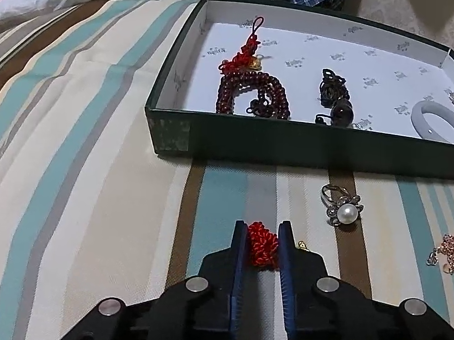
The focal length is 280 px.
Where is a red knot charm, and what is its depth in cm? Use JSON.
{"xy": [262, 250], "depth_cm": 12.5}
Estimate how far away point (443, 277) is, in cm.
13.3
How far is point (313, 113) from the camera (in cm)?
20.8
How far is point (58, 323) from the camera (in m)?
0.087
